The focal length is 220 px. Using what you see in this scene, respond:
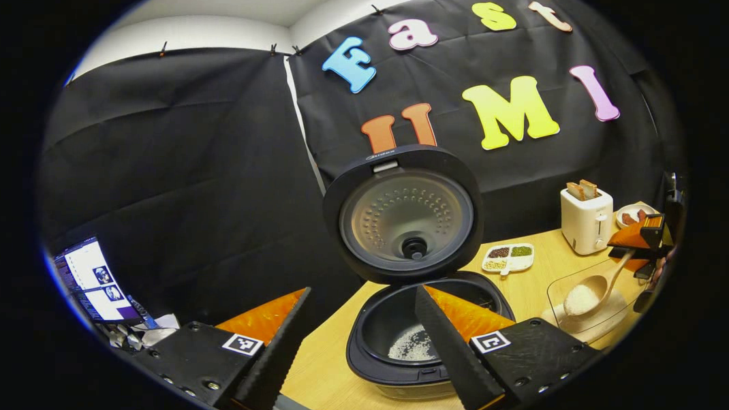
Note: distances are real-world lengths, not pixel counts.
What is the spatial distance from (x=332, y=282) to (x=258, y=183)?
0.663m

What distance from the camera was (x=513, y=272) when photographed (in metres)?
0.435

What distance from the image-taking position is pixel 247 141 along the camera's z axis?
32.06 inches

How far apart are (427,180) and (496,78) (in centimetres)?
77.6

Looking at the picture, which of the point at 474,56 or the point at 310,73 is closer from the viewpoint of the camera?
the point at 474,56

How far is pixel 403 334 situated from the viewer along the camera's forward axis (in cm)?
31.6

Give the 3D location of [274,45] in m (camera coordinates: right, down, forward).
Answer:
(-0.523, -1.024, 0.835)

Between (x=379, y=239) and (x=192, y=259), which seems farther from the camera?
(x=192, y=259)

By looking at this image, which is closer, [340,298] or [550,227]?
[550,227]

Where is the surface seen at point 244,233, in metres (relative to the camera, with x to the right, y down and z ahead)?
(-0.495, 0.140, 0.794)

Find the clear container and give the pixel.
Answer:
(611, 315)

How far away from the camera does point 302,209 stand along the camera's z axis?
993 mm

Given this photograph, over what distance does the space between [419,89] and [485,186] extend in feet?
1.694

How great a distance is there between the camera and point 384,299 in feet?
1.057

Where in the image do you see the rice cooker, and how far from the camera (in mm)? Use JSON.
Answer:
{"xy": [418, 333], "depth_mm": 309}

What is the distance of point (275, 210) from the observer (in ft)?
2.958

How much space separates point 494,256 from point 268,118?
1.103 metres

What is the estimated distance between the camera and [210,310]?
24.66 inches

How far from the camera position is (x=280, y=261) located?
892 millimetres
